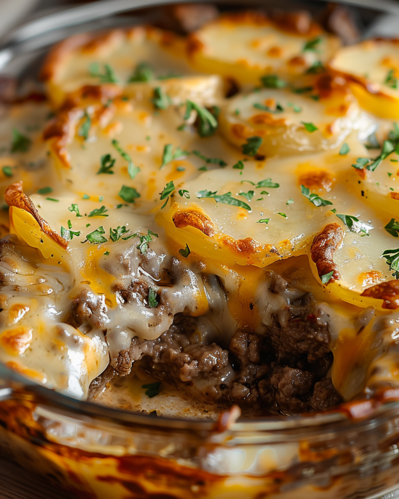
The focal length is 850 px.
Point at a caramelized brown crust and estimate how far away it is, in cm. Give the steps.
Position in the image: (30, 208)
Endpoints: (8, 187), (66, 247)
Apparent span = √((66 − 8)² + (247 − 187)²) = 83 px
Physical span ≈ 2.1 cm
Depth = focal length × physical span ÷ apparent span = 850 × 2.1 ÷ 83 = 21.5 cm
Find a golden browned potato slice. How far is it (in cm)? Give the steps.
Position in the image: (113, 60)
Endpoints: (42, 71), (183, 49)
Apparent span = √((183 − 42)² + (71 − 49)²) = 143 px
Physical span ≈ 4.8 cm
Depth = focal length × physical span ÷ apparent span = 850 × 4.8 ÷ 143 = 28.5 cm
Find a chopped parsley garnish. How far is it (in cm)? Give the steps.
Position in the image: (223, 199)
Endpoints: (197, 192), (250, 207)
Apparent span = √((250 − 197)² + (207 − 192)²) = 55 px
Physical span ≈ 1.4 cm
Depth = focal length × physical span ÷ apparent span = 850 × 1.4 ÷ 55 = 21.6 cm
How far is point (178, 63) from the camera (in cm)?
28.8
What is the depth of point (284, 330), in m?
0.210
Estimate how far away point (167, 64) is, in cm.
28.9
